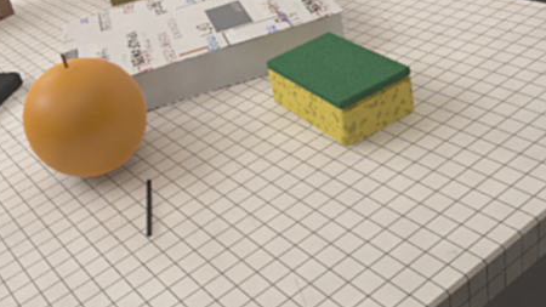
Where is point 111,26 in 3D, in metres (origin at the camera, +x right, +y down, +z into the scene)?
(-0.142, -0.111, 0.596)

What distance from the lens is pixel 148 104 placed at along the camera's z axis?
52.6 cm

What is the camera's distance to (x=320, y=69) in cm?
45.9

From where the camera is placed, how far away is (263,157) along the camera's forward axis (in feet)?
1.477

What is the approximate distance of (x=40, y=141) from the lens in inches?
16.80

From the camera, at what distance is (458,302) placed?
34.4 cm

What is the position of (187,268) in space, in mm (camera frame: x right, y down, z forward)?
(-47, 62, 377)

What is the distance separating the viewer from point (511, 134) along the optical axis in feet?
1.394

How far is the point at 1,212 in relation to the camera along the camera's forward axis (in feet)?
1.479

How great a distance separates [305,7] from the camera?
0.547 meters

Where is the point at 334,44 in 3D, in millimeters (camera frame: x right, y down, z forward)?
(41, -75, 486)

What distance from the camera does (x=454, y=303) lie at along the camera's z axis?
0.342m
